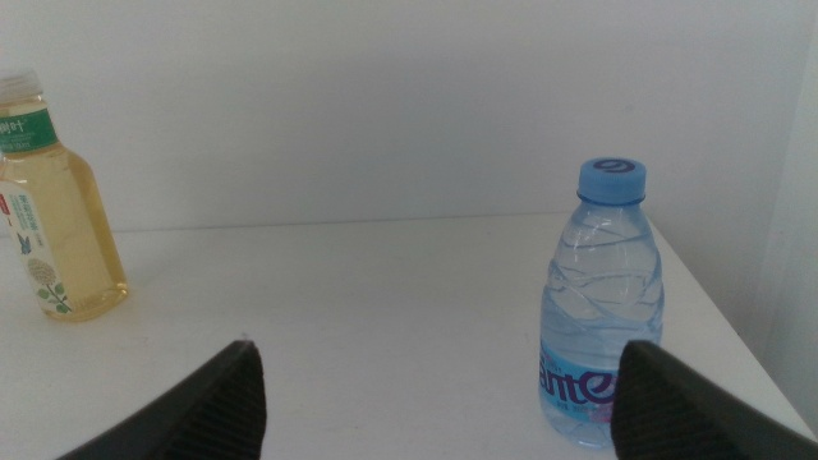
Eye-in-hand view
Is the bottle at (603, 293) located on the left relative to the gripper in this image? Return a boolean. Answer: False
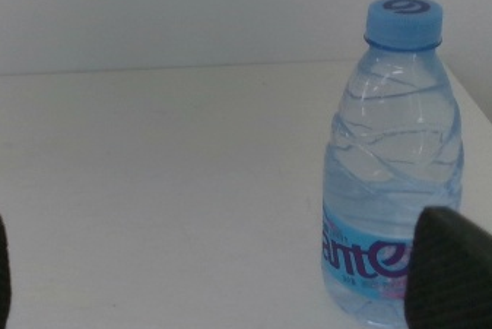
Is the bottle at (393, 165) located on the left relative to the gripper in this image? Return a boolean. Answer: False
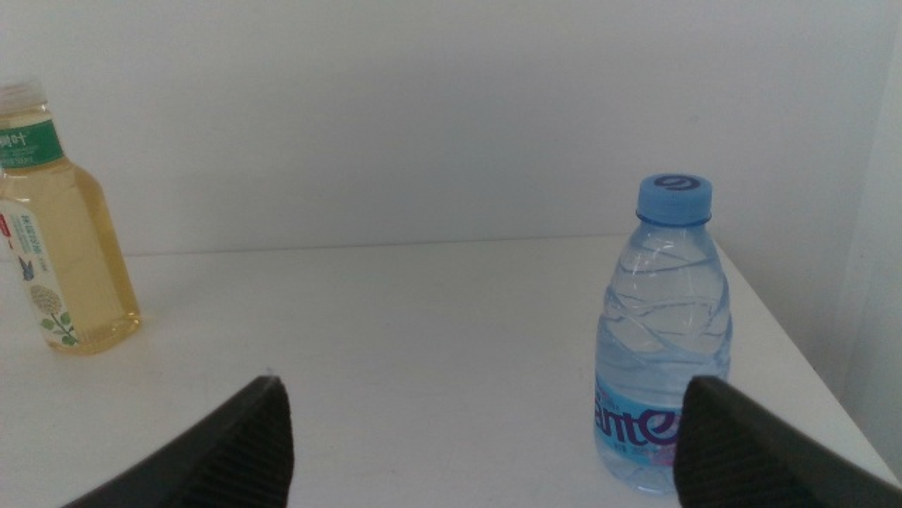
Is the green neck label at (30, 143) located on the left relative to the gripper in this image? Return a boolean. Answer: True
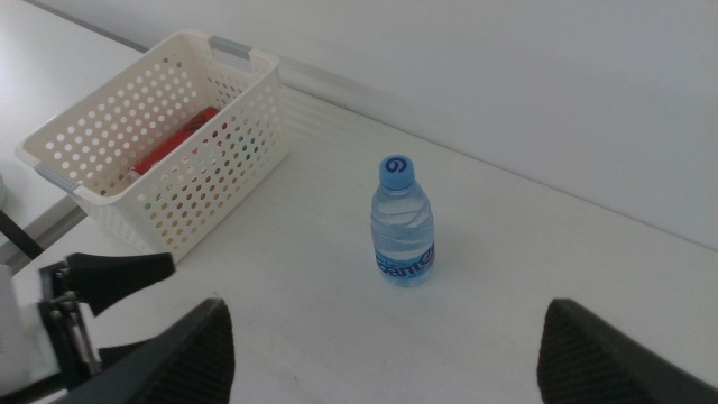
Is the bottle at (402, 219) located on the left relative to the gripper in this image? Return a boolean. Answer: False
